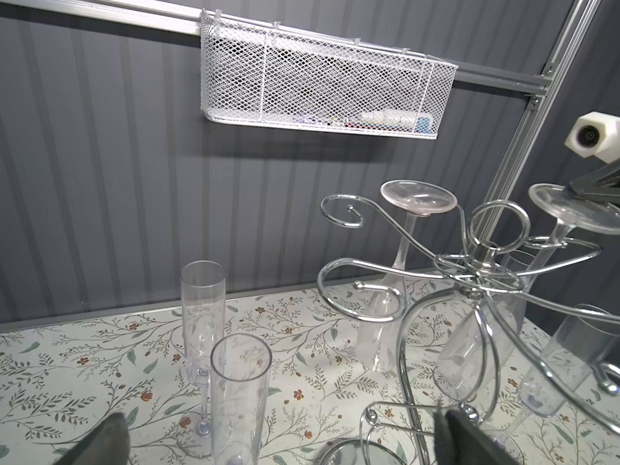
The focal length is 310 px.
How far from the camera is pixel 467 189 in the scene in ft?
2.840

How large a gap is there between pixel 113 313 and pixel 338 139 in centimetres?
53.7

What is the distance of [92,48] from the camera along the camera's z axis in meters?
0.416

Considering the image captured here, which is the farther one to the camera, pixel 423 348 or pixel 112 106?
pixel 423 348

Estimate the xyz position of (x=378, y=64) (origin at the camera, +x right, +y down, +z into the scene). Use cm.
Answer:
(9.8, -23.0, 48.6)

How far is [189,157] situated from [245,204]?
136 mm

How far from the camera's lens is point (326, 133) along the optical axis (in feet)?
2.061

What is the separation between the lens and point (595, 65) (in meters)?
0.723

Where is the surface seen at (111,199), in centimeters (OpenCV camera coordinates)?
(-33.9, -5.2, 50.6)

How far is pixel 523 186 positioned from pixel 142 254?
3.002 feet

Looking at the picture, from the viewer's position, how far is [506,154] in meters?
0.860

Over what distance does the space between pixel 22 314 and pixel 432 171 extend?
0.901 metres

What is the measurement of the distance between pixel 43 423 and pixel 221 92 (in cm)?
47.0

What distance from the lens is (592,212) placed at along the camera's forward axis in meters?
0.270

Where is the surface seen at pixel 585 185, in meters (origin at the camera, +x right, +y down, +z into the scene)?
(0.232, -0.036, 0.290)

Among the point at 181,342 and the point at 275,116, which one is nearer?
the point at 275,116

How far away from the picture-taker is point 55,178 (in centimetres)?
45.8

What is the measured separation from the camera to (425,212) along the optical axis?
301 mm

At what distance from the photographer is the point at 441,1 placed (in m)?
0.604

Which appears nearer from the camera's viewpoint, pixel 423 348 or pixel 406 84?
pixel 406 84

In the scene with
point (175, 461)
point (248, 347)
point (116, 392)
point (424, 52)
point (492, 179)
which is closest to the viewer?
point (248, 347)

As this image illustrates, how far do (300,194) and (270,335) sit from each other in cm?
27.3

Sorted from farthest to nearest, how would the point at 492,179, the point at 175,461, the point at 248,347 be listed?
1. the point at 492,179
2. the point at 175,461
3. the point at 248,347
